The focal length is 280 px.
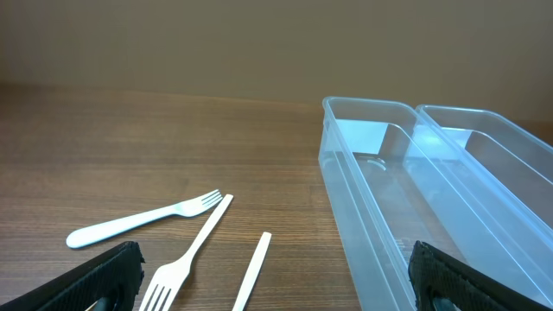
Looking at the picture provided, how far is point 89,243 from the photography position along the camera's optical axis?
10.81 inches

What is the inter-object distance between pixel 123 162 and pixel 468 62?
685mm

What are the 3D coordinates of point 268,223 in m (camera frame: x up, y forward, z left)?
(-0.078, 0.326, 0.010)

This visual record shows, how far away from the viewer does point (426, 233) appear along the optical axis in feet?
1.10

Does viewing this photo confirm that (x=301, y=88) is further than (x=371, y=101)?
Yes

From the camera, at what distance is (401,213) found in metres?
0.36

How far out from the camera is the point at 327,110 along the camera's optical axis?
14.58 inches

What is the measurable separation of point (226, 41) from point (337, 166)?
1.200 ft

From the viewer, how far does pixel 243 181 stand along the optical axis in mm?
382

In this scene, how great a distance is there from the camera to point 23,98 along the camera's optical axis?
1.689ft

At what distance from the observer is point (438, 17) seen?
0.54 m

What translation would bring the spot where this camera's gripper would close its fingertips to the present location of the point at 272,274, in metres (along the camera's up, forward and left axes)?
(-0.081, 0.176, 0.003)

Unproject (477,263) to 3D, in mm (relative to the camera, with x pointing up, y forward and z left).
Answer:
(-112, 291, -210)

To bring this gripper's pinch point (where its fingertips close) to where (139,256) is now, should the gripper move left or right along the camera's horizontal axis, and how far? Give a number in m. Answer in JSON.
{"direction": "left", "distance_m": 0.046}

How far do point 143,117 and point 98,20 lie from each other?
206 millimetres

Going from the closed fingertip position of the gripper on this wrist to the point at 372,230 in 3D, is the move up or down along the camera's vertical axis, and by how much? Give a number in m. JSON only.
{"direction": "down", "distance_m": 0.025}

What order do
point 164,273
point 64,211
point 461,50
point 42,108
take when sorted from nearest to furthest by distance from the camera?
1. point 164,273
2. point 64,211
3. point 42,108
4. point 461,50

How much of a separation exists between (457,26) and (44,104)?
796 mm

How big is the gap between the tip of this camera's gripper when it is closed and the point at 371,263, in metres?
0.16

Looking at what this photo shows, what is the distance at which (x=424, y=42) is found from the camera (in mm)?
562

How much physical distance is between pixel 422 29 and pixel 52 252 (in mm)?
669

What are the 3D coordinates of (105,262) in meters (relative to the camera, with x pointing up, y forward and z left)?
(-0.029, 0.076, 0.047)

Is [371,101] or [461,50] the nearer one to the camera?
[371,101]

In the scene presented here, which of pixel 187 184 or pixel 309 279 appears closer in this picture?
pixel 309 279

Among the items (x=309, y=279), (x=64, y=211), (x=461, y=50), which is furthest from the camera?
(x=461, y=50)

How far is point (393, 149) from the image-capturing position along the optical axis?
443 mm

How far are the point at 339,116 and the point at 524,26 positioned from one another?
1.526 feet
